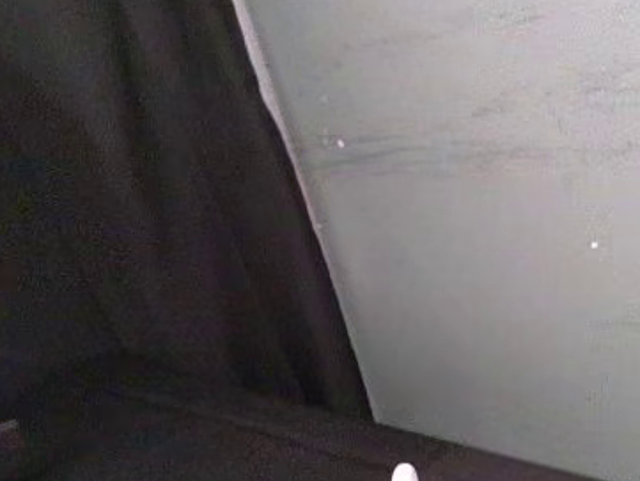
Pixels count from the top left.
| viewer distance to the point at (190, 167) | 95.9 cm |
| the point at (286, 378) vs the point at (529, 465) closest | the point at (529, 465) |
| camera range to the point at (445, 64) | 76.4 cm |
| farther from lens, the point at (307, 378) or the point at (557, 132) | the point at (307, 378) |
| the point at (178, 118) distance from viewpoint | 94.0 cm |
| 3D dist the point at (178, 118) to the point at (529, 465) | 65.8 cm |
